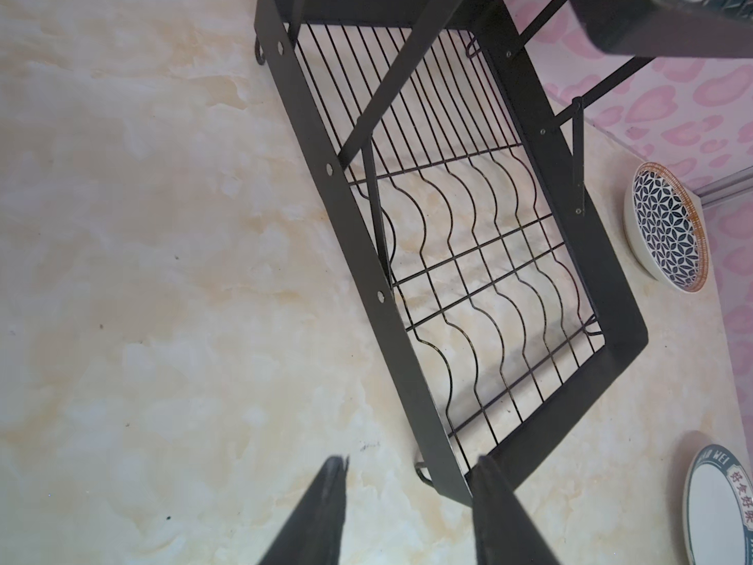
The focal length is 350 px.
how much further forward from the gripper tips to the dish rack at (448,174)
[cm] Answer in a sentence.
The along-axis distance from the fingertips to the dish rack at (448,174) works out to 32.0 cm.
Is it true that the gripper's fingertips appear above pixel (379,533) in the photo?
Yes.
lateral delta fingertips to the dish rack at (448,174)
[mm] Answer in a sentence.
The off-center distance of the dish rack at (448,174) from the gripper centerline is 44 mm right.
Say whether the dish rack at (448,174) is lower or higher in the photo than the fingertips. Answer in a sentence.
The dish rack at (448,174) is higher in the photo.
